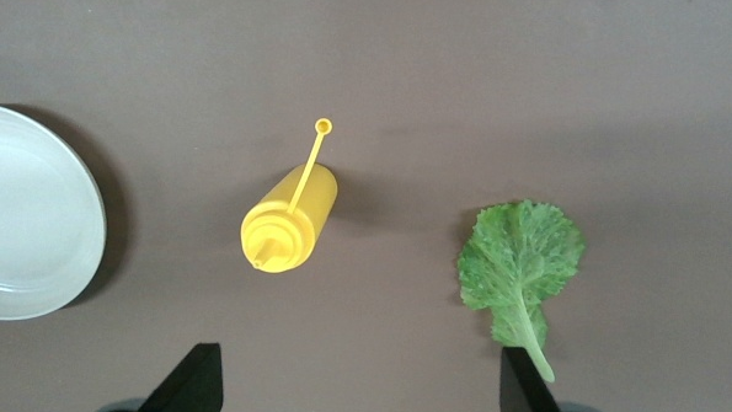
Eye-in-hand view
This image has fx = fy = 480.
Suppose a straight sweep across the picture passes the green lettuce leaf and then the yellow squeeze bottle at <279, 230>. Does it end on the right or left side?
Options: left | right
left
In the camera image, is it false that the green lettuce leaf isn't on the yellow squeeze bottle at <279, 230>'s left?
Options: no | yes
no
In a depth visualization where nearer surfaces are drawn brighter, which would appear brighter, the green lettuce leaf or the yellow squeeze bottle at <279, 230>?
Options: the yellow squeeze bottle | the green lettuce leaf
the yellow squeeze bottle
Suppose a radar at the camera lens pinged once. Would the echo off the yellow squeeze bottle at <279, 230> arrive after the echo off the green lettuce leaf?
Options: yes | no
no
